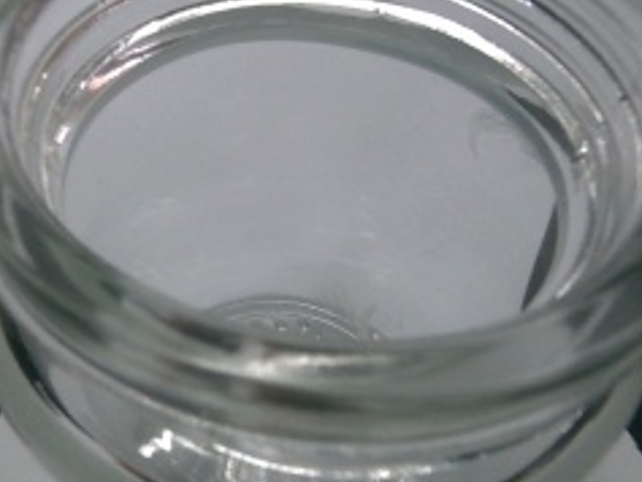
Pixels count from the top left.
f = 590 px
Q1. Say whether point <242, 264> is located less than 0.26 meters from the camera that shot this. (Y/N)
A1. Y

Q2. Depth estimate for point <188, 255>, please.
A2. 0.158 meters

Q3. Is point <329, 307> at less than 0.2 meters from the camera? (Y/N)
A3. Y

Q4. Along the viewing direction, how far away is point <413, 318>?
A4. 0.149 meters

